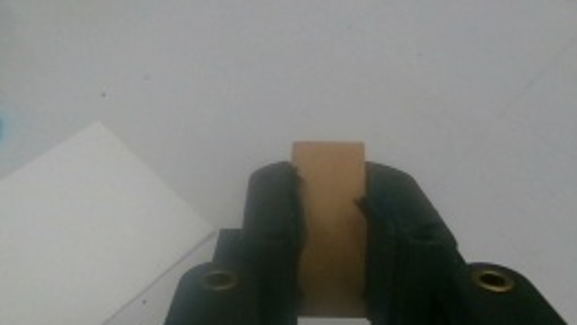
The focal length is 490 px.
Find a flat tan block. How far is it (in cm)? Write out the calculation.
Position in the image: (329, 225)
Endpoints: (328, 142), (328, 317)
Span in the image = 317 - 142 = 175 px
Real span ≈ 3.5 cm
Depth = focal length · real span / span in the image = 490 · 3.5 / 175 = 9.8 cm
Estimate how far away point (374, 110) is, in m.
0.296
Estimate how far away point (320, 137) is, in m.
0.283
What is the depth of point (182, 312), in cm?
6.6
